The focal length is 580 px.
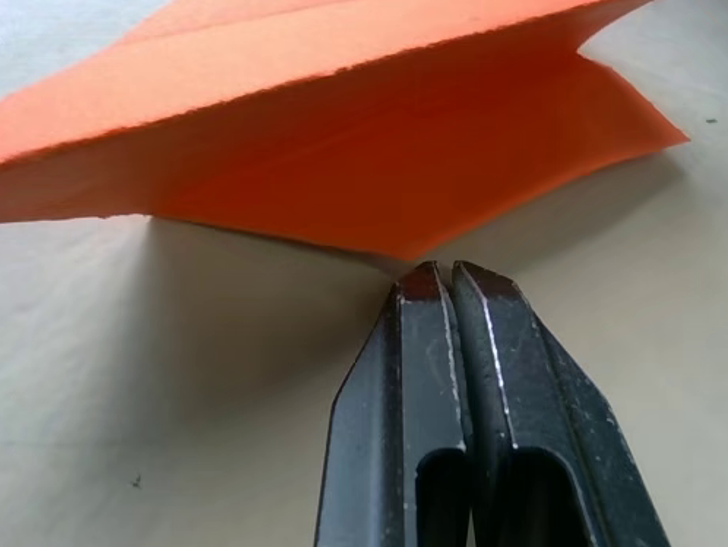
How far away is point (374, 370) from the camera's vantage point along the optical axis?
0.07 m

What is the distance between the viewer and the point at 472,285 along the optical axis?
8.0 centimetres

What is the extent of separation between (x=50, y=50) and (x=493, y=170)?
103 millimetres

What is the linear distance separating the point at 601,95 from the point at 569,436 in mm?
87

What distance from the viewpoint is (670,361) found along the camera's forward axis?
100 millimetres

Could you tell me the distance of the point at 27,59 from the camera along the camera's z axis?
12.9cm

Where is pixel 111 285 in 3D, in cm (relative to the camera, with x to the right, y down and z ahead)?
(-4.3, 0.2, 10.3)

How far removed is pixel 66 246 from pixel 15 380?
0.03 meters

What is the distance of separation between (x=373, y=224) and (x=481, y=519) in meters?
0.05

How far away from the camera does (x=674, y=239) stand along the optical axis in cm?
11.3

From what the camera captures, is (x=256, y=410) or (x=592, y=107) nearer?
(x=256, y=410)

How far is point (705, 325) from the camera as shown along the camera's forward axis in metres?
0.10

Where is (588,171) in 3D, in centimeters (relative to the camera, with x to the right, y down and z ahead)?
(4.5, -2.1, 11.3)

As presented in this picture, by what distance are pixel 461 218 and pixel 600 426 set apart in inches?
1.96

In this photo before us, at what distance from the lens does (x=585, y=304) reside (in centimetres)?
10.5

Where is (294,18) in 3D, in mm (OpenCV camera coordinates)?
(-11, -39, 86)

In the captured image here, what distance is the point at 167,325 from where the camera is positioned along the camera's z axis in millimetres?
99

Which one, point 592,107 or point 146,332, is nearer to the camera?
point 146,332

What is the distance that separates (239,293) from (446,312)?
4.3 centimetres

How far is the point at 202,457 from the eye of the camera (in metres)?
0.09
